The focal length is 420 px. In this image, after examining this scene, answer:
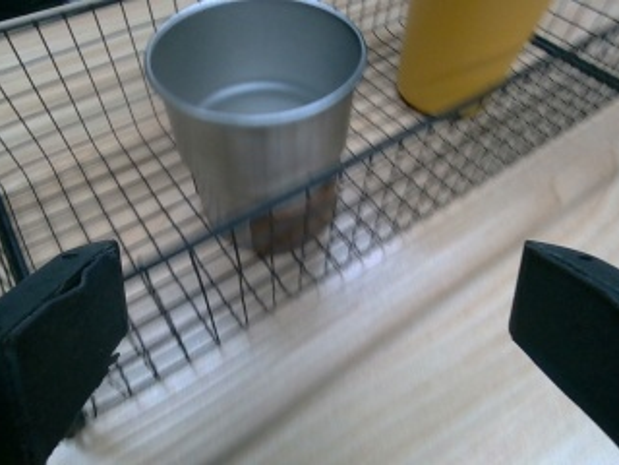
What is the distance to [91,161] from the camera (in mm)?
227

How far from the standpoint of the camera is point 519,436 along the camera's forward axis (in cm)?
16.2

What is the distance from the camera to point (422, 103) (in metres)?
0.26

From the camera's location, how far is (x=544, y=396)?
0.563 ft

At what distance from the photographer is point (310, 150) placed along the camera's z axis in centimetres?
15.2

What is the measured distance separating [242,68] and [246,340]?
12.0 cm

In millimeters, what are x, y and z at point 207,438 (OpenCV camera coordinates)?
(-38, 76, 153)

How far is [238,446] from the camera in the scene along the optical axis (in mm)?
152

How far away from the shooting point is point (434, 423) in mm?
163

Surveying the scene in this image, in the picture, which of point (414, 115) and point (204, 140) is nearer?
point (204, 140)

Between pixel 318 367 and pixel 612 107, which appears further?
pixel 612 107

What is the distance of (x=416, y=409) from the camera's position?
165 millimetres

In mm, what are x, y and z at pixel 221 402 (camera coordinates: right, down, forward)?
(-34, 66, 161)

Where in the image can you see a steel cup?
[260, 117]

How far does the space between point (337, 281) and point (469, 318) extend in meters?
0.06

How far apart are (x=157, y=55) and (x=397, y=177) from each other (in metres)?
0.14

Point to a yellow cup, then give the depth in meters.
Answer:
(459, 47), 0.221 meters

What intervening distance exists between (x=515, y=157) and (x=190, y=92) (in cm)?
18.3

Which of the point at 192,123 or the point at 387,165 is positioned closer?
the point at 192,123
